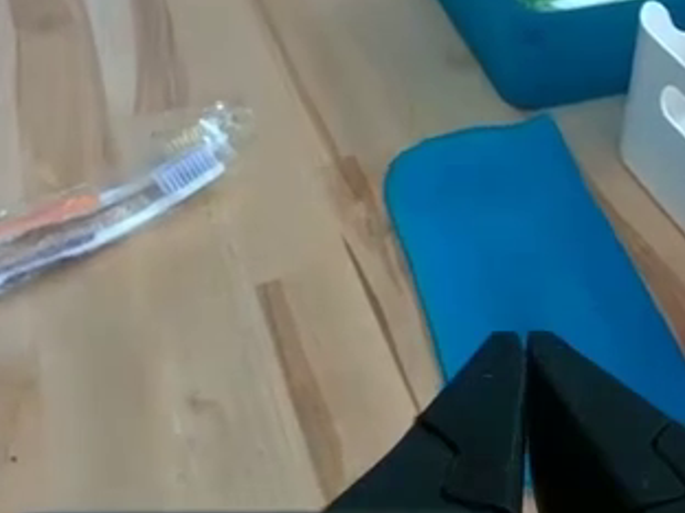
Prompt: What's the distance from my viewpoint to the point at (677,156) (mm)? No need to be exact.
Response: 308

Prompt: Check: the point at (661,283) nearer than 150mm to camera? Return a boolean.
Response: False

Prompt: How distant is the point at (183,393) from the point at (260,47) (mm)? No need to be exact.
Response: 226

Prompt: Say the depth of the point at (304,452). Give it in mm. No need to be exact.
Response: 274

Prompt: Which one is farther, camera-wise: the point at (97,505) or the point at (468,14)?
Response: point at (468,14)

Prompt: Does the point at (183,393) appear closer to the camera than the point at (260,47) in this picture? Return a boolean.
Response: True

